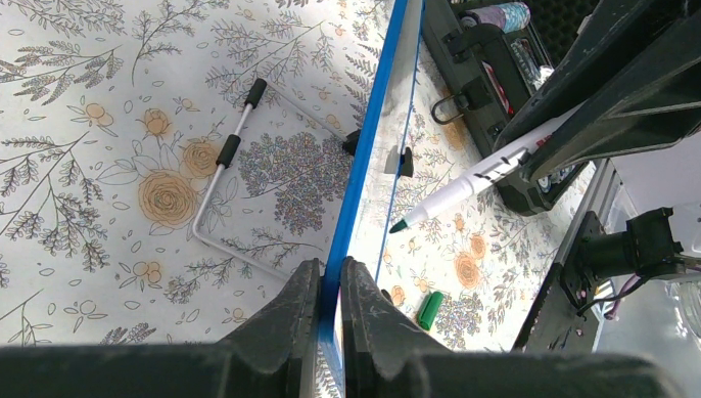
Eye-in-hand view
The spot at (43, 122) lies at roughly 261 millimetres from the camera.
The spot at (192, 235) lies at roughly 300 millimetres from the camera.
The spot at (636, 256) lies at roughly 612 millimetres from the camera.
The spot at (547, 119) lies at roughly 180 millimetres from the camera.
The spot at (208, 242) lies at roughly 304 millimetres from the camera.
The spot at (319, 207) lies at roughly 378 millimetres from the camera.
